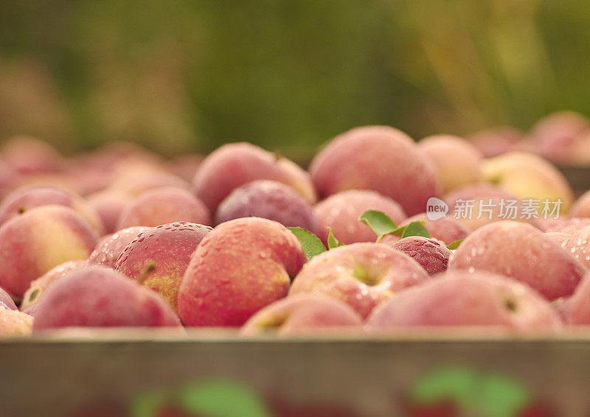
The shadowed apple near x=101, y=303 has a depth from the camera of 639 mm.
